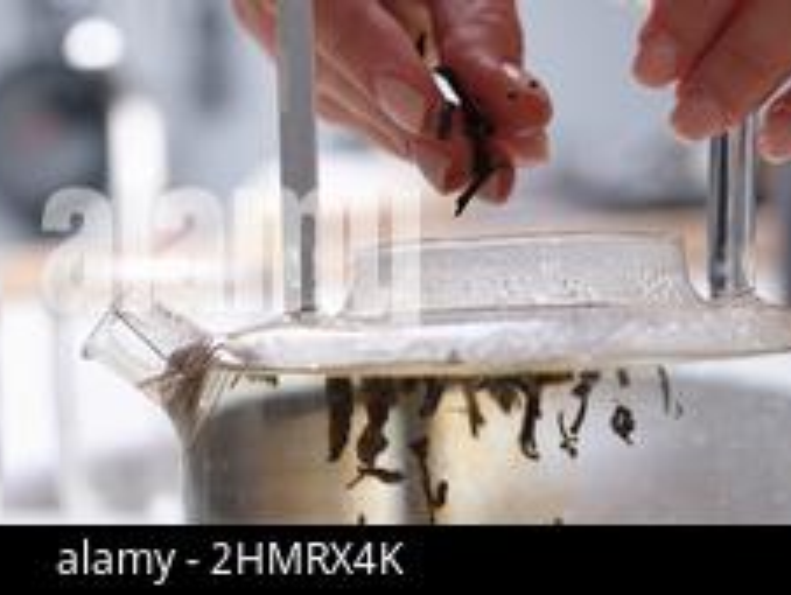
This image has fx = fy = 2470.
[INFO] range to the glass teapot: 51.7 cm
[INFO] point-to-point distance the teapot spout at (155,355)–the glass teapot at (516,397): 9.0 cm
[INFO] the teapot spout distance to camera: 56.4 cm
